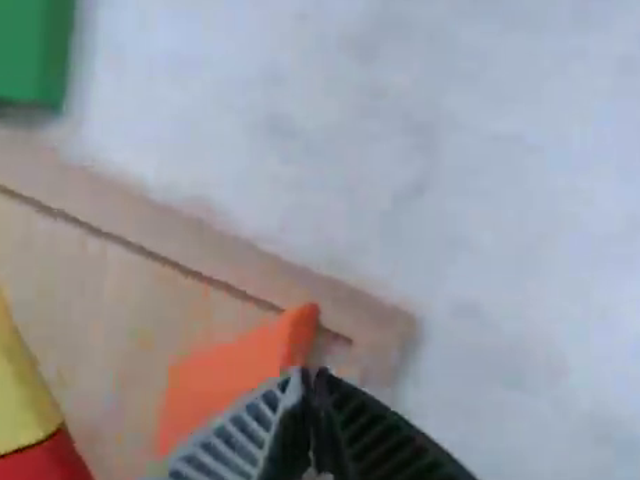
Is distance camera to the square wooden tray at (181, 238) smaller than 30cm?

Yes

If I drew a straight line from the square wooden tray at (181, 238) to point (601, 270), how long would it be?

8.2cm

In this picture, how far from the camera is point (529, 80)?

11.4cm

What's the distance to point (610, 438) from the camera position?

13.0cm

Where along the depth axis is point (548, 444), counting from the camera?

13.1cm

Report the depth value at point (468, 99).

11.7cm

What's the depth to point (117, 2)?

11.9cm

